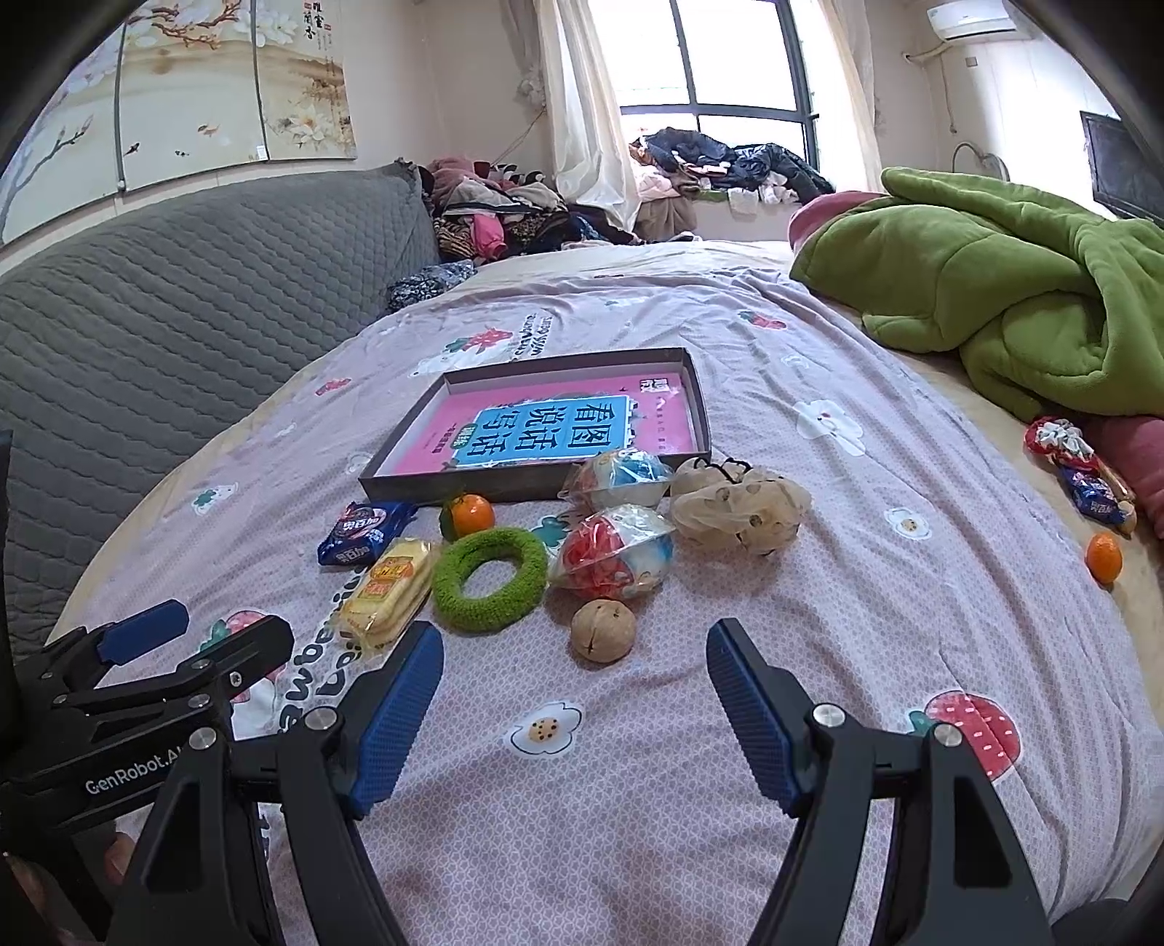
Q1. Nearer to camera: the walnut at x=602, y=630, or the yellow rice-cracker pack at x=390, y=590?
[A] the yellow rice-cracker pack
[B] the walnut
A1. [B] the walnut

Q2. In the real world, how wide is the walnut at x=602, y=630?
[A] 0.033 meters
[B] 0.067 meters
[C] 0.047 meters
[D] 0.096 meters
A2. [A] 0.033 meters

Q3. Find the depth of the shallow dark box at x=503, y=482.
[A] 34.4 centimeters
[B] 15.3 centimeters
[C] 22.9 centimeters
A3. [A] 34.4 centimeters

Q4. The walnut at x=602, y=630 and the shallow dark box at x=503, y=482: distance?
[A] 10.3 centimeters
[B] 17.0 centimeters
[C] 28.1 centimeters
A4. [B] 17.0 centimeters

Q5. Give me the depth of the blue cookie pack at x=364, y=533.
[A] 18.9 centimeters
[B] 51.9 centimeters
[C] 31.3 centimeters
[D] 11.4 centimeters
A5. [C] 31.3 centimeters

